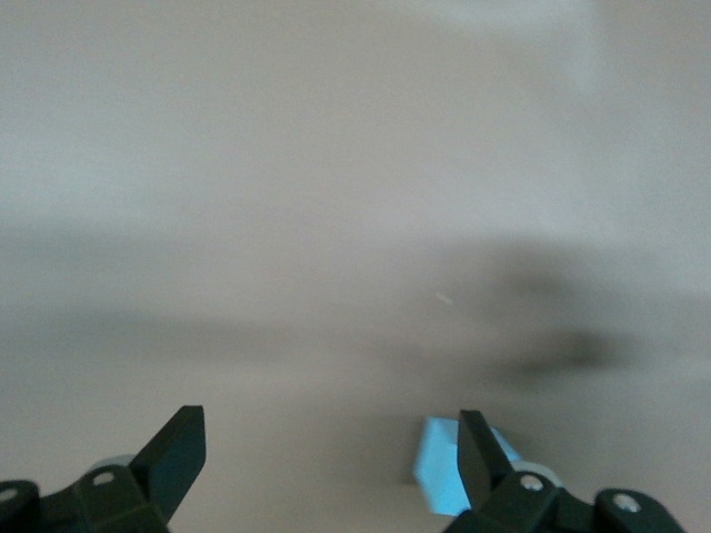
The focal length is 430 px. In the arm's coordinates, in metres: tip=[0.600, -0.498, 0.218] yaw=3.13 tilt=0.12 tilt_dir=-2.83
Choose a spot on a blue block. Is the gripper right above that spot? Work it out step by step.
Blue block: pixel (443, 469)
Going straight down, the gripper lands at: (320, 329)
Gap right in the picture ≈ 0.099 m
Gap up in the picture ≈ -0.115 m
Picture right, in the arm's axes = (cos(yaw), sin(yaw)) = (cos(3.13), sin(3.13)) = (-1.000, 0.012)
Picture up, in the arm's axes = (-sin(yaw), cos(yaw)) = (-0.012, -1.000)
Move = gap right × picture right + gap up × picture up = 0.099 × (-1.000, 0.012) + (-0.115) × (-0.012, -1.000) = (-0.098, 0.116) m
New position = tip + move = (0.600, -0.498) + (-0.098, 0.116) = (0.502, -0.382) m
Distance to move = √((-0.098)² + 0.116²) = 0.152 m
Lined up (within 0.02 m)? 0.152 ≥ 0.02, so no
